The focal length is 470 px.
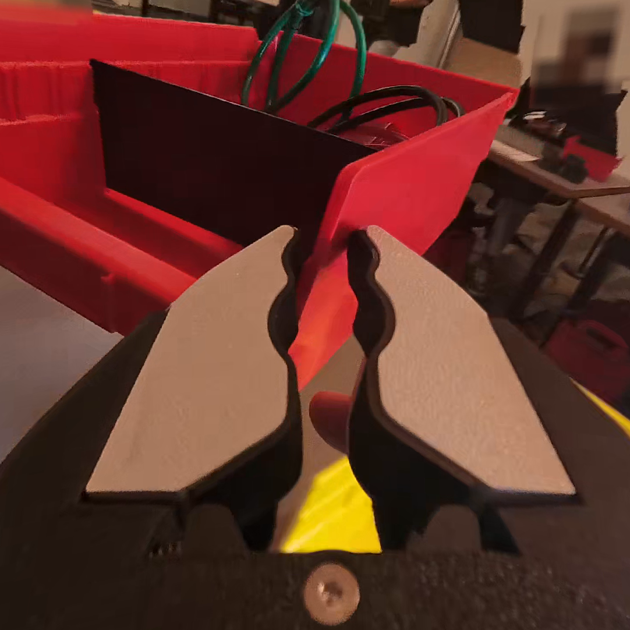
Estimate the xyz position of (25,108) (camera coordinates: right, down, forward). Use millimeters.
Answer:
(-142, -103, 226)

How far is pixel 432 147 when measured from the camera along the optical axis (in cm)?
16.6

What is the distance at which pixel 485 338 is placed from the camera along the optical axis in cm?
8.8

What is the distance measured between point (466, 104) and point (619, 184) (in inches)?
76.44

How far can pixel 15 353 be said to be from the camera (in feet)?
1.42

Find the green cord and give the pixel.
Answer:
[299,56]

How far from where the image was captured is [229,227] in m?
0.24

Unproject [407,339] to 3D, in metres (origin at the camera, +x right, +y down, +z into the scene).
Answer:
(0.018, 0.004, 0.089)

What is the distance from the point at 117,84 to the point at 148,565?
0.817 ft

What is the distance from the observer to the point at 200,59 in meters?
0.31

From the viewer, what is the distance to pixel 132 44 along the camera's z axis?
0.27 m

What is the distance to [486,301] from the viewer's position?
2284 mm

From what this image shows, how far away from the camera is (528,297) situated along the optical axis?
6.799 ft

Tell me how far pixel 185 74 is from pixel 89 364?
10.76 inches
